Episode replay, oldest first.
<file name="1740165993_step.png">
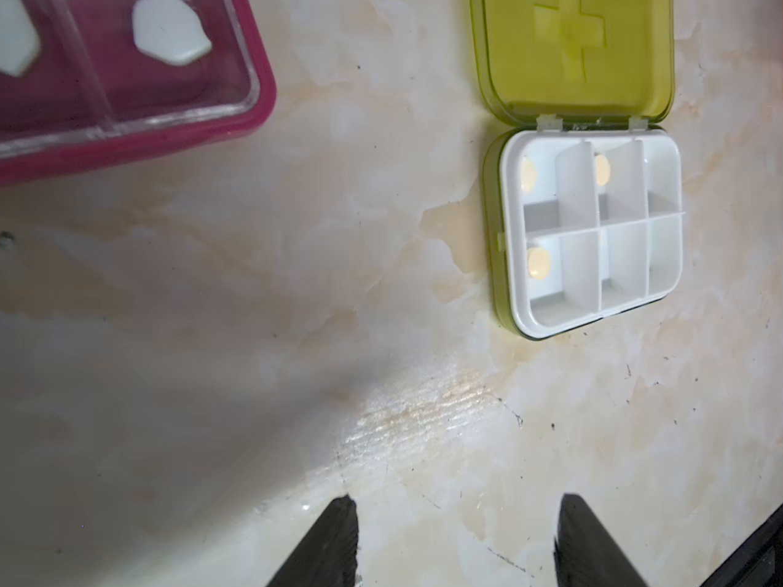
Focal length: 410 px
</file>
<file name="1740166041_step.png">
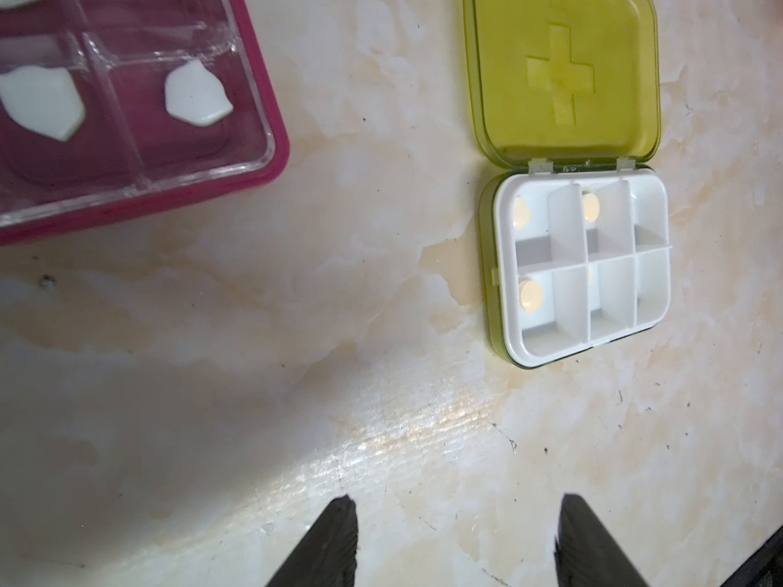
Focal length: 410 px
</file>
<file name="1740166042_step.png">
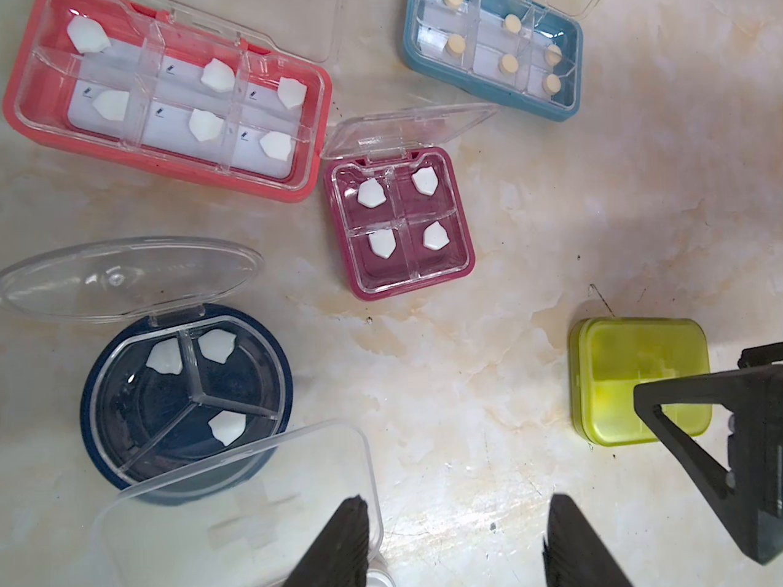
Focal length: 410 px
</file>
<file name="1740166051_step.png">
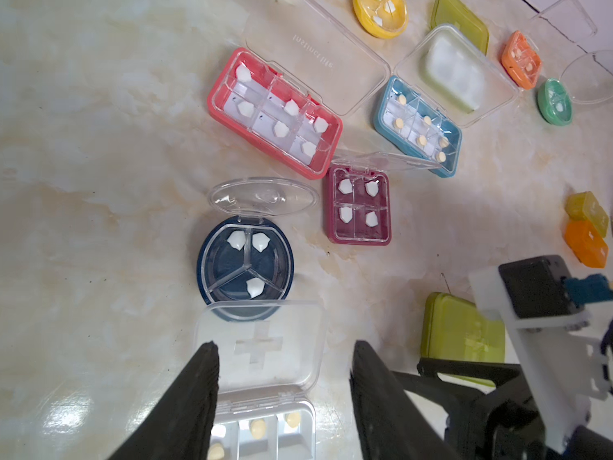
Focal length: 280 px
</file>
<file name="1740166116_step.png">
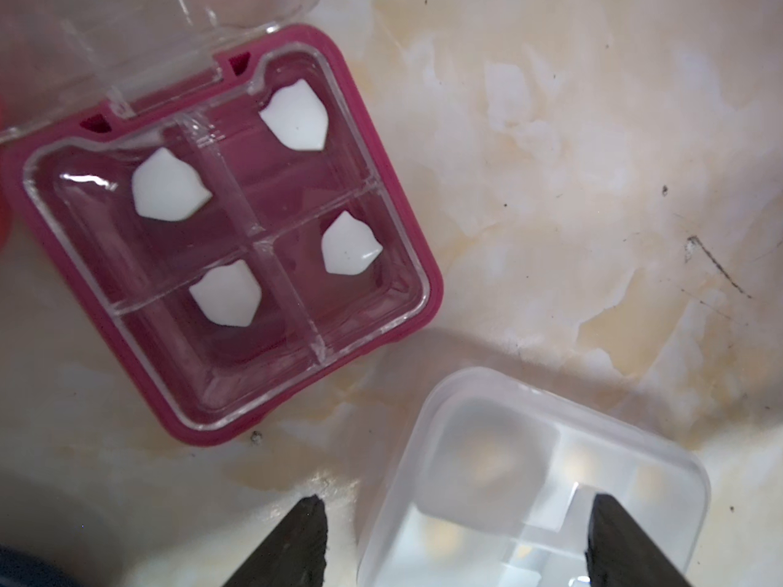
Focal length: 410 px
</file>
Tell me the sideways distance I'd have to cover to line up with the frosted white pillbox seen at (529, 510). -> Right: 2.1 cm
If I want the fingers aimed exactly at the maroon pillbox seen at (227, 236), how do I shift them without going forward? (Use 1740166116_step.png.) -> Left: 5.0 cm / up: 5.7 cm
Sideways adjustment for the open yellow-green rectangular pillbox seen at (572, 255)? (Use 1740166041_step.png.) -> Right: 4.8 cm
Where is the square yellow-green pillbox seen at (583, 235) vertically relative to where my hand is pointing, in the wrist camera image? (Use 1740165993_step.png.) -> Up: 3.8 cm
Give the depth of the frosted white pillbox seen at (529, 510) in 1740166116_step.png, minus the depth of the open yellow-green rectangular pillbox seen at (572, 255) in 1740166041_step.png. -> -5.2 cm
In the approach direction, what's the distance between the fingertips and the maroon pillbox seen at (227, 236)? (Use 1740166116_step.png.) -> ~2.5 cm
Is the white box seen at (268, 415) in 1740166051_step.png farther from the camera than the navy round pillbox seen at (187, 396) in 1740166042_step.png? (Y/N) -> Y
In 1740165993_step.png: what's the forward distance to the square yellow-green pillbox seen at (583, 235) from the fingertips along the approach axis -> ~8.1 cm
